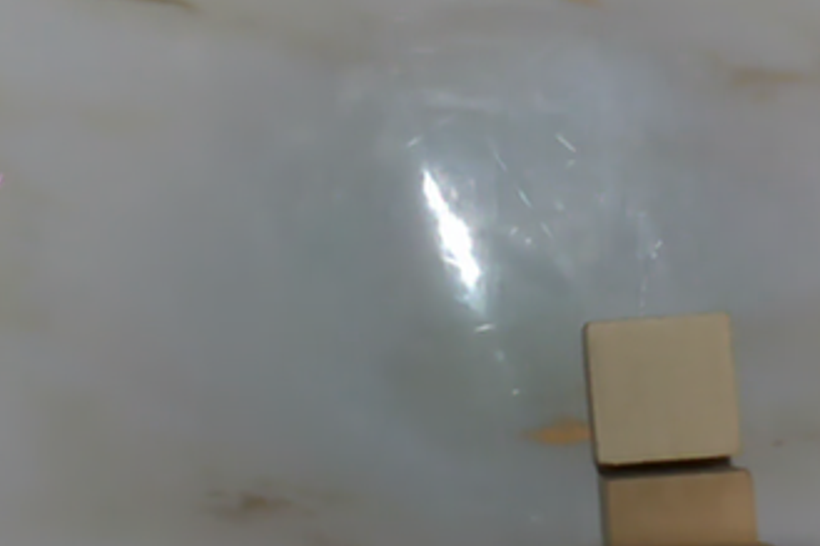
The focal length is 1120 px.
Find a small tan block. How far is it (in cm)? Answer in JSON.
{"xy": [661, 370], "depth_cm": 23.1}
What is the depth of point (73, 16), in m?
0.269
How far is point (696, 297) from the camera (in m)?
0.259
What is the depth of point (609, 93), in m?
0.263
